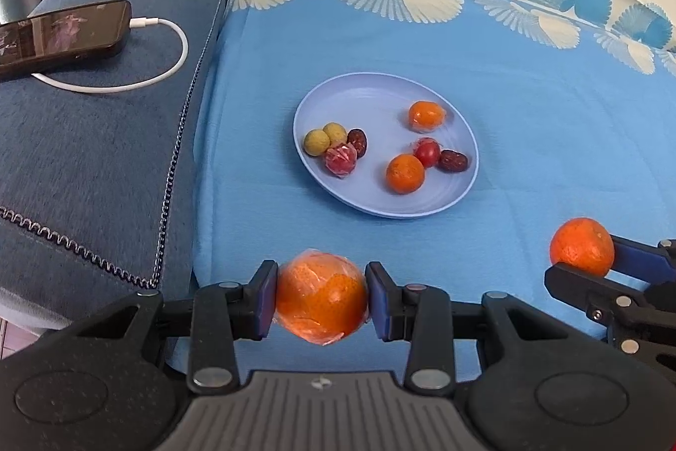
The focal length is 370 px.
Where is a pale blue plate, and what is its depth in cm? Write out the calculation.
Pixel: (368, 102)
Edges: (295, 115), (476, 175)
Size in the image = √((476 − 295)² + (175 − 115)²) = 191 px
True size ≈ 20.0 cm
Distance = focal length × true size / size in the image = 370 × 20.0 / 191 = 38.7 cm
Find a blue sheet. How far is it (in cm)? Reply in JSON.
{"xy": [576, 133], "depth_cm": 45.3}
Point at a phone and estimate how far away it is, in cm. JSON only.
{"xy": [41, 43], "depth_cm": 20.2}
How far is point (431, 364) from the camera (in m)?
0.064
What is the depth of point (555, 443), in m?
0.037
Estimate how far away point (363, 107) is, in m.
0.422
